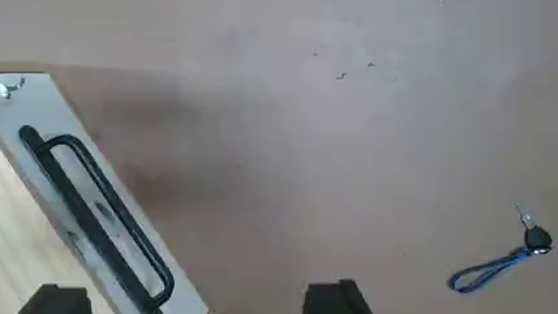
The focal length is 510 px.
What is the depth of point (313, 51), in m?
0.550
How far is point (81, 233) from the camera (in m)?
0.398
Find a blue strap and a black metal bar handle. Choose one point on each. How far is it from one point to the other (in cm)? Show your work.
Blue strap: at (494, 267), depth: about 57.9 cm
Black metal bar handle: at (146, 302), depth: about 41.9 cm
Offset across the image: about 37.6 cm
Depth offset = 57.9 - 41.9 = 16.0 cm
Total distance = sqrt(offset across the image^2 + depth offset^2) = sqrt(37.6^2 + 16.0^2) = 40.9 cm
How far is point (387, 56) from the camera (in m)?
0.550
